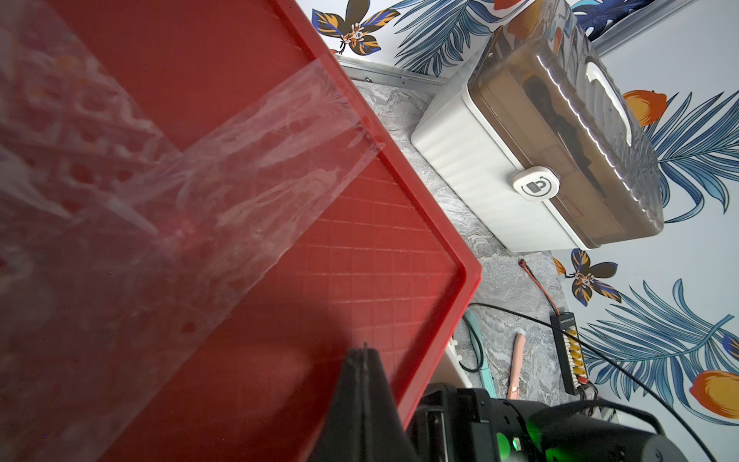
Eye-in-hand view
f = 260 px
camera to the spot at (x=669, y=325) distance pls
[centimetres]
The spot at (x=669, y=325) appears at a camera distance of 52.5 centimetres.
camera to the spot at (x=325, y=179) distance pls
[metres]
The spot at (x=325, y=179) is at a depth of 0.104 metres.
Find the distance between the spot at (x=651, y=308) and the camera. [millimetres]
The z-distance from the camera to the spot at (x=651, y=308) is 544 millimetres.
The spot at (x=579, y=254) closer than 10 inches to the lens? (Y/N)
N.
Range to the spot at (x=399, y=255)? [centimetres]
The z-distance from the camera to the spot at (x=399, y=255) is 11.2 centimetres.
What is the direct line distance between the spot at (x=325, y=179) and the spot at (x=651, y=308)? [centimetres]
Going straight from the spot at (x=325, y=179) to the spot at (x=651, y=308) covers 78.6 centimetres.
